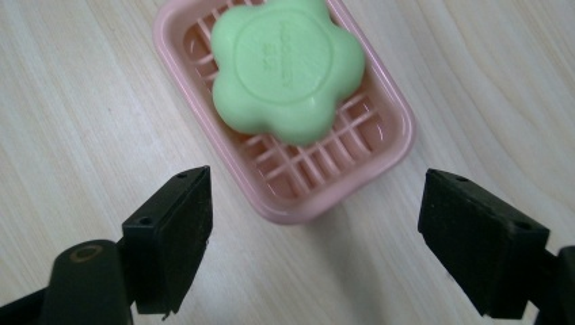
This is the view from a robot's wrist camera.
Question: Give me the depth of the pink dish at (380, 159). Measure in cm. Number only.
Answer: 13.2

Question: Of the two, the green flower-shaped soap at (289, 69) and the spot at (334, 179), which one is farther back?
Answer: spot at (334, 179)

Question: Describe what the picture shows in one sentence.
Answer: A green flower-shaped soap sits in a pink slatted dish on a light wood-grain surface, with two black gripper fingers at the lower left and right.

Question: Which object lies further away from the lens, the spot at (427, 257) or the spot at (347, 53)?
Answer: spot at (427, 257)

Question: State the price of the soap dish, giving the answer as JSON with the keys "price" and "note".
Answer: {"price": null, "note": "The price can't be told from the photo."}

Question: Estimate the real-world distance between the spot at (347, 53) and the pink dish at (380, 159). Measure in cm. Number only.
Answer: 4.8

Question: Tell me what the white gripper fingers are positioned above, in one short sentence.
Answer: The gripper fingers are black, not white, and they are above a light wood-grain surface.

